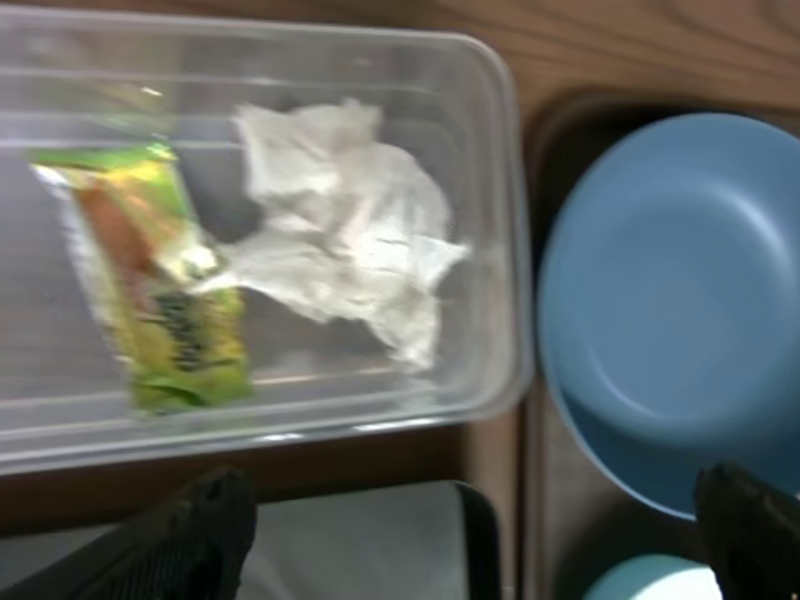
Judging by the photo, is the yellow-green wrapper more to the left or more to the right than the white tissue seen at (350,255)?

left

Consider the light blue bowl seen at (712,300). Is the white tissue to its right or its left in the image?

left

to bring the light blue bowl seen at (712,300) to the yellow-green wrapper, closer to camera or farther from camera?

closer

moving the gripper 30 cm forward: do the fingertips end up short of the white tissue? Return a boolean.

false

